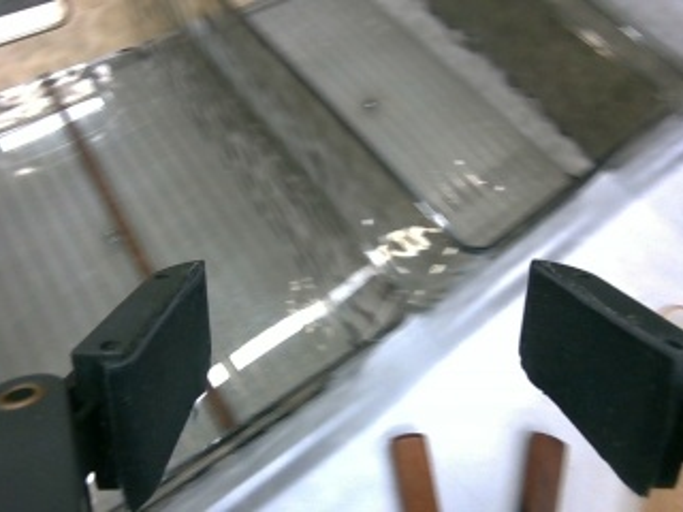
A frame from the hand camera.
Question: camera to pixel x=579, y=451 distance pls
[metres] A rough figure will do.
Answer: About 0.23 m.

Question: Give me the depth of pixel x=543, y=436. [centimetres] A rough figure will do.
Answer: About 22 cm.

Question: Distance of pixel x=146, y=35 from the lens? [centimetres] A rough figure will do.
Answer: About 30 cm.

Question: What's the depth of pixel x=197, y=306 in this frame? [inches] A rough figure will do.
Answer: About 3 in.

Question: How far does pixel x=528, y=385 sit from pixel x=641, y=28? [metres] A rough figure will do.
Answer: About 0.33 m.

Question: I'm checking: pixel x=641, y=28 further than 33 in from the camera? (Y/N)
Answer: N.

